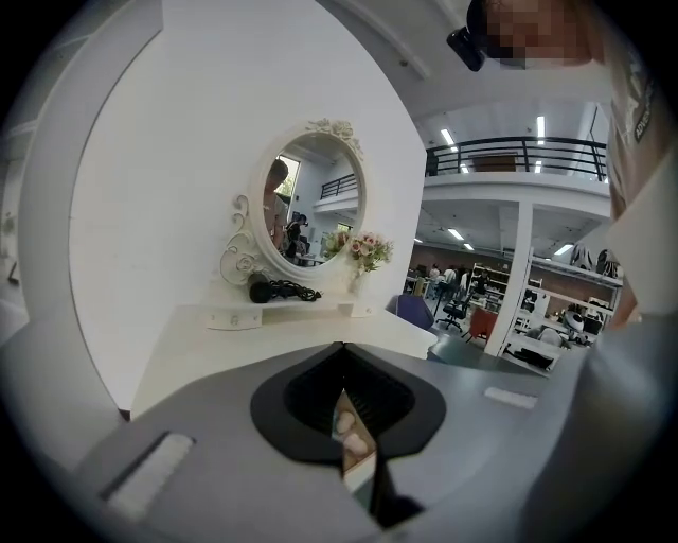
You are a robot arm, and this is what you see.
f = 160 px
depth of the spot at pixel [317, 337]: 0.50 m
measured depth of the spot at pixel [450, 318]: 3.82 m
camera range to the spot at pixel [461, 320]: 3.86 m
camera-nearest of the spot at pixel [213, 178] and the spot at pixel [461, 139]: The spot at pixel [213, 178]
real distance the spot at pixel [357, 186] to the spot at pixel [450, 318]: 4.65 m
